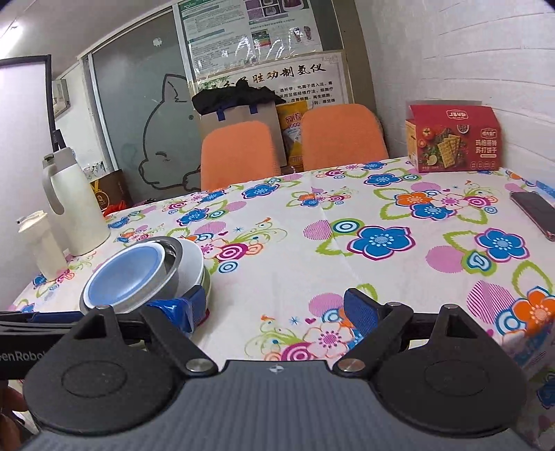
**Question:** Looking at this photo, what's the depth of the point at column 331, row 40?
1) 51 centimetres
2) 119 centimetres
3) 78 centimetres
**Answer:** 2

**Question:** How far off is the point at column 260, row 85 from whoever took this picture?
1) 79 centimetres
2) 136 centimetres
3) 237 centimetres
**Answer:** 2

**Question:** Need the closer of the point at column 319, row 160 and the point at column 331, row 287 to the camera.
1) the point at column 331, row 287
2) the point at column 319, row 160
**Answer:** 1

**Question:** the depth at the point at column 262, row 132?
1) 49 centimetres
2) 104 centimetres
**Answer:** 2

